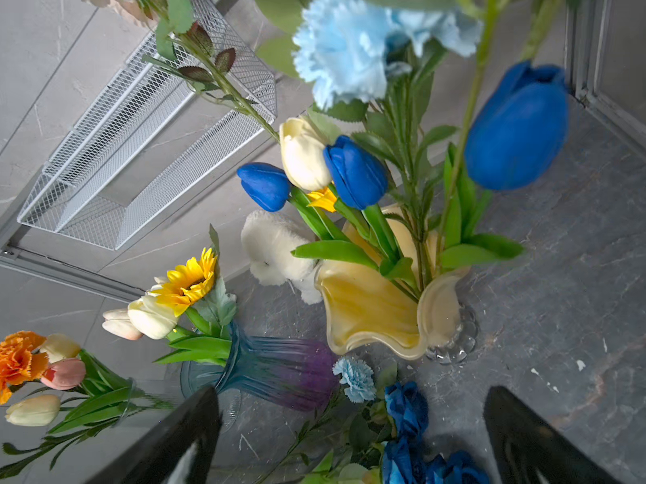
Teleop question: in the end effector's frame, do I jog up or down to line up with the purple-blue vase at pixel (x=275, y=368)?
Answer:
down
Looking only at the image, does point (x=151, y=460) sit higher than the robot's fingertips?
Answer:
no
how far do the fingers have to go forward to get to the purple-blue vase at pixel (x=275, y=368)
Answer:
approximately 0.197 m
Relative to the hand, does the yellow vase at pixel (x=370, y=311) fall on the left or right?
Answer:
right
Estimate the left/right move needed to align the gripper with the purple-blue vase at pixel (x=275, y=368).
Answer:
left: 0.114 m
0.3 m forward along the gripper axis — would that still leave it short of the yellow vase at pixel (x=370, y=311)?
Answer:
no
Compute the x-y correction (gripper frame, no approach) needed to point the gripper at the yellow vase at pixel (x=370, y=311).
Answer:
right: 0.011 m; down: 0.097 m
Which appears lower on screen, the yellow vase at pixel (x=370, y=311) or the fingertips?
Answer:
the fingertips
